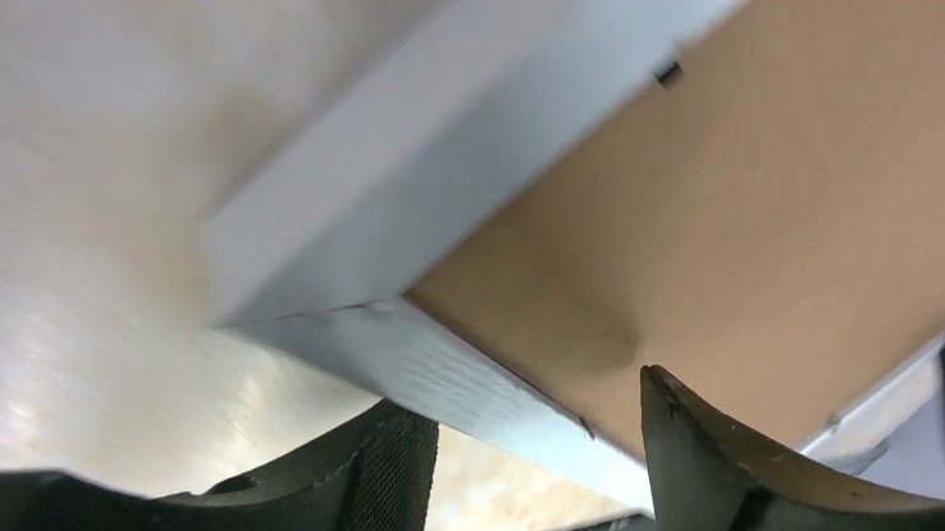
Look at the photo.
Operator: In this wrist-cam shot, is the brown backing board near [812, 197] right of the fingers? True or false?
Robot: True.
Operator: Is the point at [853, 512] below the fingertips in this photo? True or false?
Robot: True.
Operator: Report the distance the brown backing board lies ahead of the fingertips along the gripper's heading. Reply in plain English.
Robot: The gripper's remaining advance to be level with the brown backing board is 5.0 cm.
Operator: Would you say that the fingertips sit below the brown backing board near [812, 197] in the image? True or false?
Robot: True.
